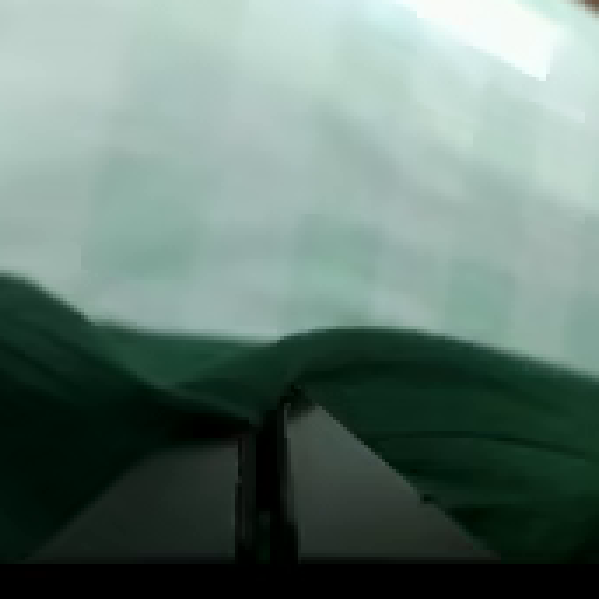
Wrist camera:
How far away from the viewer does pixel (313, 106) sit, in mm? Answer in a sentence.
The depth of pixel (313, 106) is 307 millimeters.
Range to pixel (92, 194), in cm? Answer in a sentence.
Pixel (92, 194) appears at a camera distance of 26.1 centimeters.
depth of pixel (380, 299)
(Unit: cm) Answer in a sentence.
Relative to the camera, pixel (380, 299) sits at a depth of 32.7 centimeters.
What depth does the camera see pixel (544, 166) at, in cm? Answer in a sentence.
Measured from the camera, pixel (544, 166) is 37.8 centimeters away.
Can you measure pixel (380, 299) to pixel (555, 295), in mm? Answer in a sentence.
Pixel (555, 295) lies at a distance from pixel (380, 299) of about 102 millimeters.
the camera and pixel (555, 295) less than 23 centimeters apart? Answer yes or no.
No
